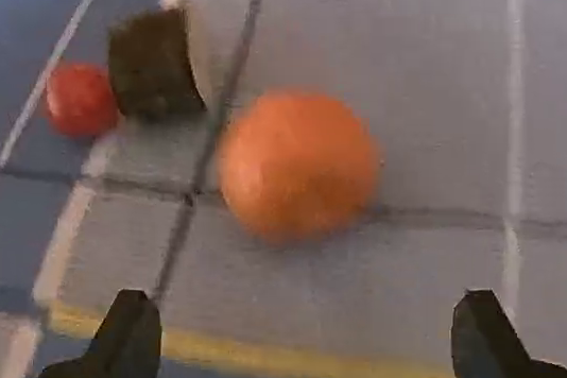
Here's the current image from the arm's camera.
How broad is the orange at pixel column 301, row 166? (Unit: centimeters)

4.2

Estimate depth: the orange at pixel column 301, row 166. (Unit: centimeters)

15.7

Say the depth of the red fruit at pixel column 81, row 99. (Unit: centimeters)

20.2

